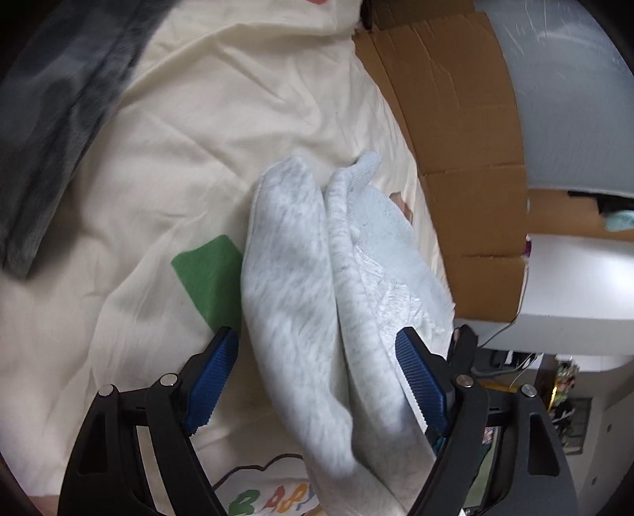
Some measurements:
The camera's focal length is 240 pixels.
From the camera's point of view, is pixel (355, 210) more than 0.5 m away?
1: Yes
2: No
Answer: 2
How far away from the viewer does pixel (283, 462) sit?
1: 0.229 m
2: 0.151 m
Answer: 2
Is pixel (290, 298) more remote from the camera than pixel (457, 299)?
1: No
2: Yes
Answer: 1
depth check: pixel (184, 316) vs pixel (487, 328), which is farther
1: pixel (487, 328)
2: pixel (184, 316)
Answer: 1
